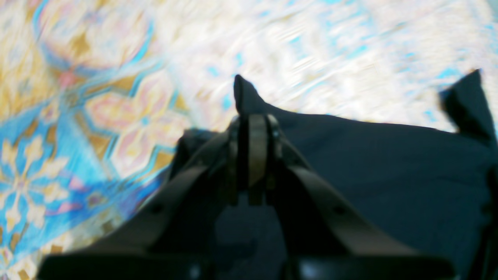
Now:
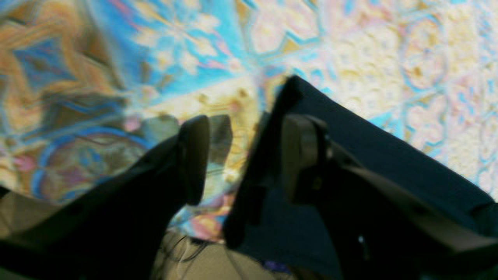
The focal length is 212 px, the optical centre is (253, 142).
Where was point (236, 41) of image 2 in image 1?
[92, 174]
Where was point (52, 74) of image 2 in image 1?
out of view
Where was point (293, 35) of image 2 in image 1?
[164, 147]
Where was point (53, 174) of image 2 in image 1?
out of view
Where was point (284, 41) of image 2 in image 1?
[153, 156]
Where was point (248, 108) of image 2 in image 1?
hidden
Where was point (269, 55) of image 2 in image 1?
[137, 176]
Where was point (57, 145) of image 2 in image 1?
out of view
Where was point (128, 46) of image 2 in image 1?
out of view
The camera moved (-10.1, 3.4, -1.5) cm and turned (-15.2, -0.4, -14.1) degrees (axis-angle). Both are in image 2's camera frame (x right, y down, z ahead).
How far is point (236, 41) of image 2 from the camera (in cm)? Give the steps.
Match in image 1: (92, 174)
Lens distortion: small
Corrected for the turn = (92, 174) rotated by (15.2, 0.4, 14.1) degrees = (95, 77)
Parallax in x = 95 − 236 = -141 px
Pixels from centre = 95 − 253 = -158 px
Depth = (focal length × move right − pixels from centre × move ahead) ÷ parallax = (212 × (-10.1) − (-158) × (-1.5)) ÷ (-141) = (-2141.2 − 237) ÷ (-141) = -2378.2 ÷ (-141) = 16.9 cm
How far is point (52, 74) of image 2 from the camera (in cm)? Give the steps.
Match in image 1: out of view, so can't triangulate
Estimated depth ≈ 13.5 cm
